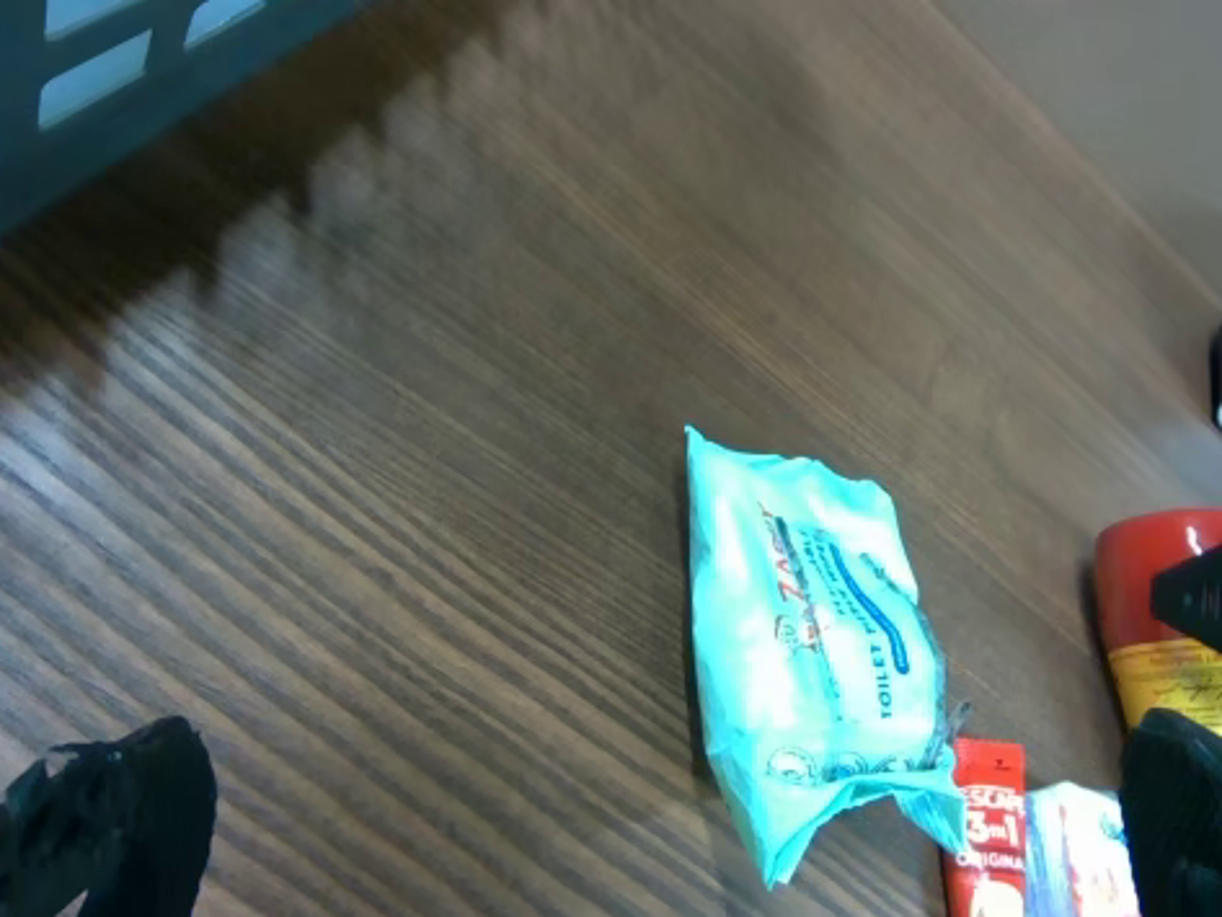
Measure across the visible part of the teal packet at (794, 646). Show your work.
Real span ≈ 6.4 cm
Endpoints: (695, 661), (928, 628)
Span in the image = √((928 − 695)² + (661 − 628)²) = 235 px
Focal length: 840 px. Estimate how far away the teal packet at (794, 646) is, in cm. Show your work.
Depth = focal length × real span / span in the image = 840 × 6.4 / 235 = 22.9 cm
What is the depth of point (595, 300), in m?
0.27
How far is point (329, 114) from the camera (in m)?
0.24
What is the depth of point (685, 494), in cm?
25.7
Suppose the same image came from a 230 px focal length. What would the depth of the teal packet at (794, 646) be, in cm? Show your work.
Depth = focal length × real span / span in the image = 230 × 6.4 / 235 = 6.3 cm
